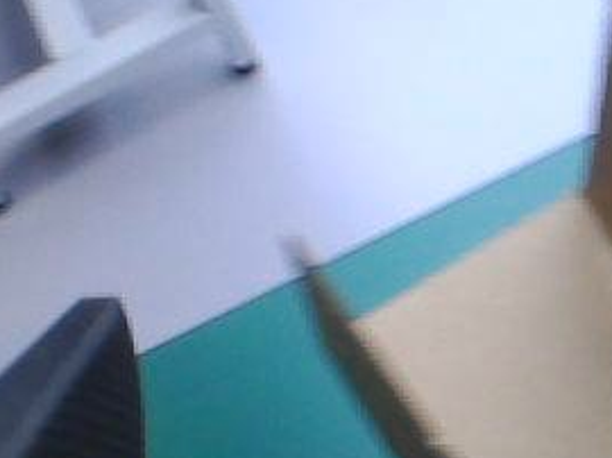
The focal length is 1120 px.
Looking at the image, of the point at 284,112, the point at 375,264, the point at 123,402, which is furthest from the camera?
the point at 284,112

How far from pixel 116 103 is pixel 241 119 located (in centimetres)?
33.0

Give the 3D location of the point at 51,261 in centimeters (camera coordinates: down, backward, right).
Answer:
(5.7, -213.3, -46.9)

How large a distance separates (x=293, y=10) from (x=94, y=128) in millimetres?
481

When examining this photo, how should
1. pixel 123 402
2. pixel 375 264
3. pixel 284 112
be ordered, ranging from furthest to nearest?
pixel 284 112 → pixel 375 264 → pixel 123 402

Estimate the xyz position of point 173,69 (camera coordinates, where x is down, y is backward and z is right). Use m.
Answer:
(-0.339, -2.373, -0.282)

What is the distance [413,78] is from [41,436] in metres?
2.016

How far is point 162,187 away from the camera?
7.034 feet

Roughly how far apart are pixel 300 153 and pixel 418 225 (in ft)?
4.277

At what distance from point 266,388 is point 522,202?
0.207m

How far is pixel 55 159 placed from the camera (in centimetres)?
232.6

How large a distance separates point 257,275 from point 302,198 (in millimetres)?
167

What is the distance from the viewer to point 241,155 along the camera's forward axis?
2.121 metres

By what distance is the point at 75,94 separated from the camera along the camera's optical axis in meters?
2.210

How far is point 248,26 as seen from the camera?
7.728 ft

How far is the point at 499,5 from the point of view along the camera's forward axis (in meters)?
2.107

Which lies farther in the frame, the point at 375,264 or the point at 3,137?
the point at 3,137

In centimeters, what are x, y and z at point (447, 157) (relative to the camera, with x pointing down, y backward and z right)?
(-12.2, -192.4, 24.4)

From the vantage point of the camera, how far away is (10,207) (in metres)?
2.278

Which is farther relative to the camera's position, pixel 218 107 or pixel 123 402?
pixel 218 107

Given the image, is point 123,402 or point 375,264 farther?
point 375,264

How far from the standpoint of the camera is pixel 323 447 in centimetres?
69.8

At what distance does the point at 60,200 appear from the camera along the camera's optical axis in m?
2.235
